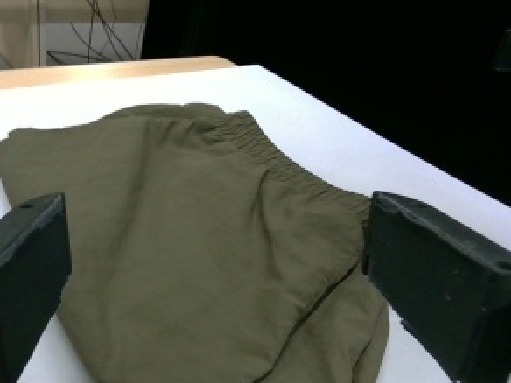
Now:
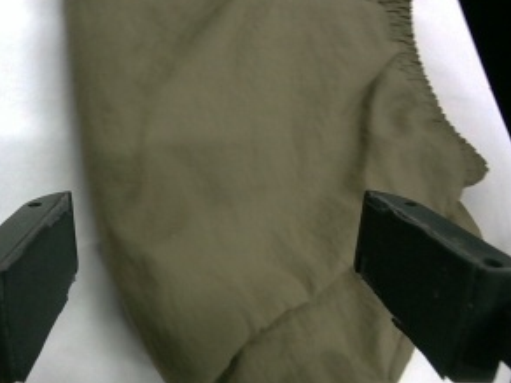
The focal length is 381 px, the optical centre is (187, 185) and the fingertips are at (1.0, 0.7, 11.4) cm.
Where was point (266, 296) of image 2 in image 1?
[231, 378]
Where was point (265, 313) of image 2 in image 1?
out of view
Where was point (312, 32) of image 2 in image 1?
[198, 195]
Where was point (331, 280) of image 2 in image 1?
[281, 346]
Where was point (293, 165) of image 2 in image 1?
[224, 282]
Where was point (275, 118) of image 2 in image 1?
[196, 259]
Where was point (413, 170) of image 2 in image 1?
[312, 237]
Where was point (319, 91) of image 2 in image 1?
[220, 226]
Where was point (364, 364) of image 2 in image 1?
out of view
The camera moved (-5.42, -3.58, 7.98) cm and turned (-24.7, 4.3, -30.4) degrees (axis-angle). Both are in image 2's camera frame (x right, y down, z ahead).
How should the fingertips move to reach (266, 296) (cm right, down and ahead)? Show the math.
In image 1: (231, 378)
Lens distortion: small
Corrected for the turn = (231, 378) rotated by (24.7, -4.3, 30.4) degrees = (148, 195)
Parallax in x = 148 - 266 = -118 px
Pixels from centre = 148 - 187 = -39 px
Depth = (focal length * move right - pixels from centre * move ahead) / parallax = (381 * (-5.42) - (-39) * 7.98) / (-118) = (-2065.02 - (-311.22)) / (-118) = -1753.8 / (-118) = 14.9 cm
Right of the camera = (x - centre x) * depth / focal length = (266 - 187) * 14.9 / 381 = 3.1 cm
Down from the camera = (y - centre y) * depth / focal length = (296 - 185) * 14.9 / 381 = 4.3 cm
Offset = (right, down, depth) - fingertips = (3.1, 4.3, 14.9) - (1.0, 0.7, 11.4) = (2.1, 3.6, 3.5) cm
Would the fingertips close on that exact spot? no
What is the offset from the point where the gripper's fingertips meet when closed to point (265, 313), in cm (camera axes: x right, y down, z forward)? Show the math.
In image 1: out of view, so can't triangulate
Estimated depth ~ 14.2 cm
Right of the camera = (x - centre x) * depth / focal length = (265 - 187) * 14.2 / 381 = 2.9 cm
Down from the camera = (y - centre y) * depth / focal length = (313 - 185) * 14.2 / 381 = 4.8 cm
Offset = (right, down, depth) - fingertips = (2.9, 4.8, 14.2) - (1.0, 0.7, 11.4) = (1.9, 4.1, 2.8) cm
Would the fingertips close on that exact spot? no
